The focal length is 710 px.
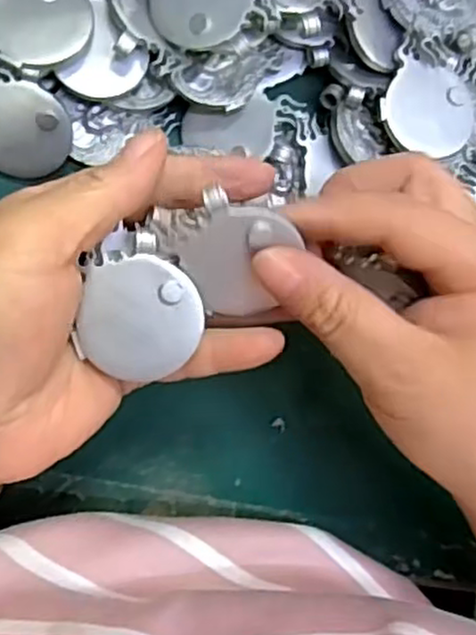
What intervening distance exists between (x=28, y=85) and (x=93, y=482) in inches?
6.32

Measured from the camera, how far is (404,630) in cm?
22.1

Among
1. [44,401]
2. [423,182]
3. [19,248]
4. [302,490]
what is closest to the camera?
[19,248]

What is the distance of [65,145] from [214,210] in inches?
3.55

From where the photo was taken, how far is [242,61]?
0.281m

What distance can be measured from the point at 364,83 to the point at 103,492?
0.660ft

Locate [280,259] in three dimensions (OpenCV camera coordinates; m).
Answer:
(0.013, -0.018, 0.220)

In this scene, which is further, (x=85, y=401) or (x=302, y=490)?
(x=302, y=490)

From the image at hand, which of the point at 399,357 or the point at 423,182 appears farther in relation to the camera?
the point at 423,182

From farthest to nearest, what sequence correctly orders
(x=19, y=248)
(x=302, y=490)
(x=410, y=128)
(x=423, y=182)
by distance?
(x=302, y=490), (x=410, y=128), (x=423, y=182), (x=19, y=248)

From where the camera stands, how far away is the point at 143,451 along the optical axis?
0.990 ft

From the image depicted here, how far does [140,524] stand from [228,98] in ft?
0.540

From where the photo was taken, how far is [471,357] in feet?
0.693

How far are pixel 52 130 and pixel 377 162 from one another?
12.5 centimetres

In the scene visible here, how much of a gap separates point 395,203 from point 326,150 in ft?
0.302

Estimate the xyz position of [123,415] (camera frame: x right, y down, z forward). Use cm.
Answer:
(-4.8, 4.0, 29.9)

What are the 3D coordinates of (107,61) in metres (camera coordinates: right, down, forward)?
(-0.051, -0.099, 0.268)

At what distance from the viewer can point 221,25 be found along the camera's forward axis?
25.5cm

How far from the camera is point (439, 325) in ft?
0.707

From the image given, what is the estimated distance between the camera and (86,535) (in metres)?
0.240

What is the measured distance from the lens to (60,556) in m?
0.232

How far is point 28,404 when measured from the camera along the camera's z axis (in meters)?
0.203
